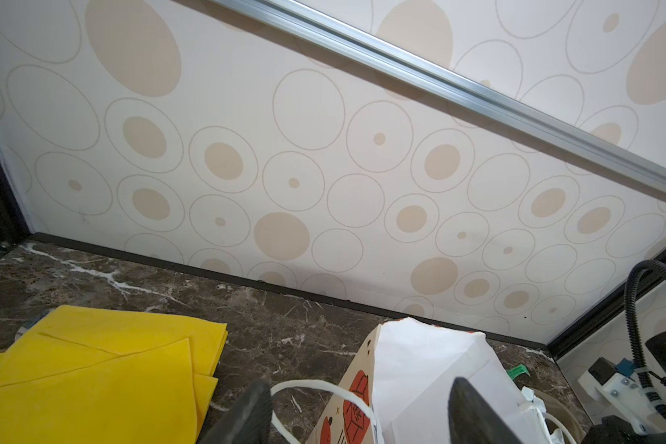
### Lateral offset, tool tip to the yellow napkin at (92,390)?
Left: 28.4 cm

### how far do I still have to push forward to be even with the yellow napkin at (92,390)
Approximately 12.8 cm

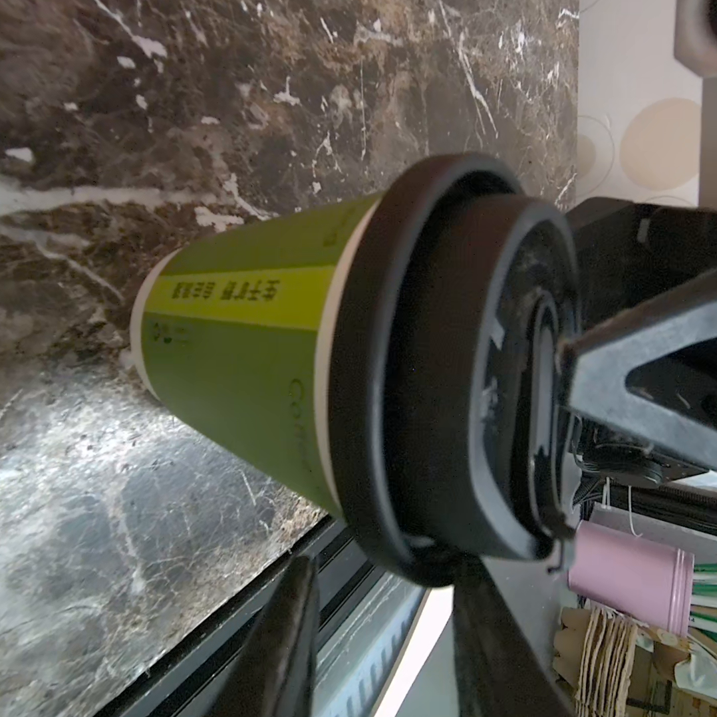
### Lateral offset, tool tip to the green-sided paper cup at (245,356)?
Left: 2.9 cm

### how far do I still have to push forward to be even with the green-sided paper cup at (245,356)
Approximately 2.0 cm

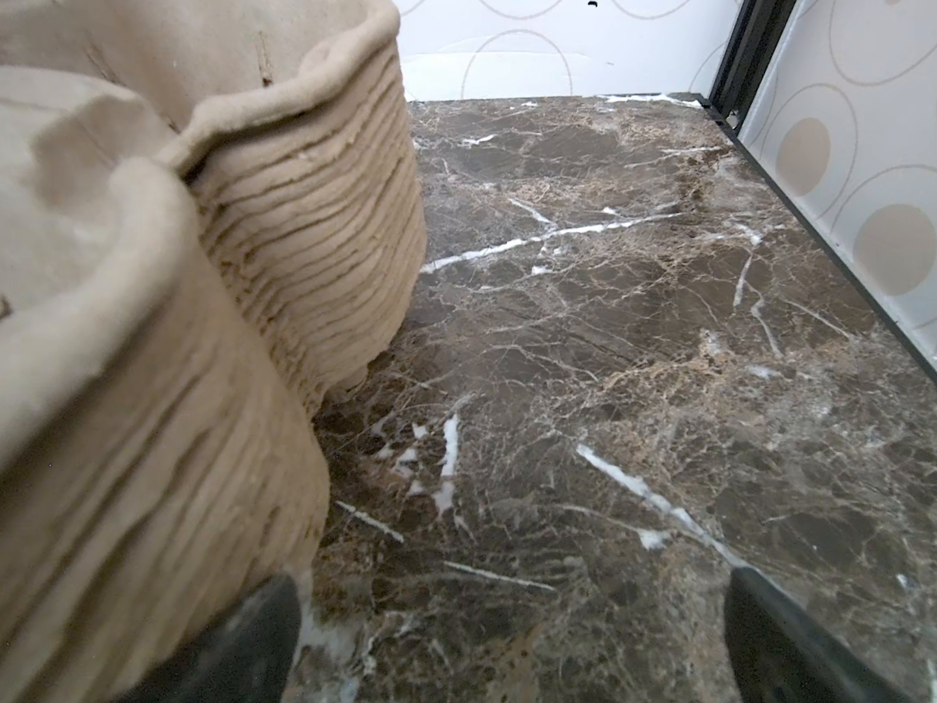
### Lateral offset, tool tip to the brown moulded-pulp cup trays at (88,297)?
Left: 5.1 cm

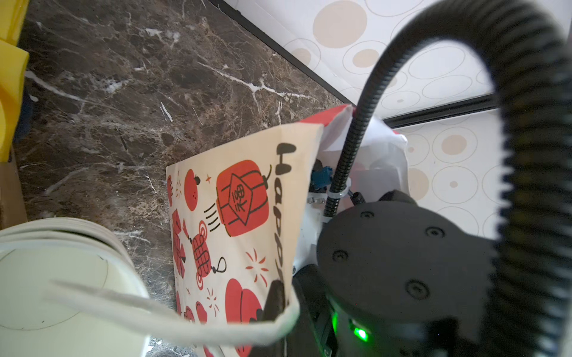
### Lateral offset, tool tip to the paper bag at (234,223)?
Left: 3.2 cm

